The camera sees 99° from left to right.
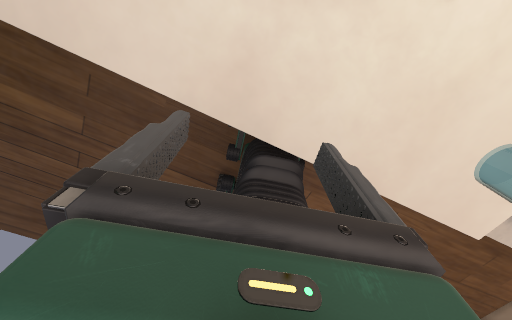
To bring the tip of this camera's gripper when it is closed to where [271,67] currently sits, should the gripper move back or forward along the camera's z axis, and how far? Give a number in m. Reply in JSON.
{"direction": "forward", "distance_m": 0.293}

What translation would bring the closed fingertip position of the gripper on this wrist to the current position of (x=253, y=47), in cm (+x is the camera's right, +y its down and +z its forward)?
(-0.5, -22.0, 27.5)

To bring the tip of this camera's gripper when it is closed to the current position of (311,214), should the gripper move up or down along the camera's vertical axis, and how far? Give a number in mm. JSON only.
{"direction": "down", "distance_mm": 35}

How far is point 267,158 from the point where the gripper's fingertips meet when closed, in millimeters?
647

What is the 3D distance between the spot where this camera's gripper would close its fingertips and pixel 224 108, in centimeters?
35.8

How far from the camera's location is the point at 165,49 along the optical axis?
1.513ft

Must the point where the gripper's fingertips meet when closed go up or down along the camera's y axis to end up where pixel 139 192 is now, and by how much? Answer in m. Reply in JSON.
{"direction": "down", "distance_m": 0.026}

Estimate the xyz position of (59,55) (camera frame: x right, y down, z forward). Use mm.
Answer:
(-1031, -548, 1151)

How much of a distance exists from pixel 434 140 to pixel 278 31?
0.474 metres

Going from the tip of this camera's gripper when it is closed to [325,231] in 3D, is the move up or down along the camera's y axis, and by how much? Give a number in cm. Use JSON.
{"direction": "down", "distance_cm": 3.9}

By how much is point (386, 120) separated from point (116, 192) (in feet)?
1.970

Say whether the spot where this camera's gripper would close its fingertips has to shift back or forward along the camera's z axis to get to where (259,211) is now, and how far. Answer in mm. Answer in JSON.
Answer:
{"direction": "back", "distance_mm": 114}

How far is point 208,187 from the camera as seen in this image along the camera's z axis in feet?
5.056

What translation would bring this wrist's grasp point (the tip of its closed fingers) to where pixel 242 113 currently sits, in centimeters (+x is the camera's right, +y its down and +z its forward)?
(-3.2, -9.5, 34.0)

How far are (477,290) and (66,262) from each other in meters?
3.228

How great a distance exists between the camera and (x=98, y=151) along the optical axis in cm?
140.9

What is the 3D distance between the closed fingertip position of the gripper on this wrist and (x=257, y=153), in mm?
674

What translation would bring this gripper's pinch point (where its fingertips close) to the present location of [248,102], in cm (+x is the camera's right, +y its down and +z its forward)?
(-1.7, -11.8, 32.8)

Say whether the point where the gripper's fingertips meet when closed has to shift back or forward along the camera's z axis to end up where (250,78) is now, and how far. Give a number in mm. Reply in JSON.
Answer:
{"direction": "forward", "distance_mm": 303}

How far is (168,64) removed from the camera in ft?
1.557
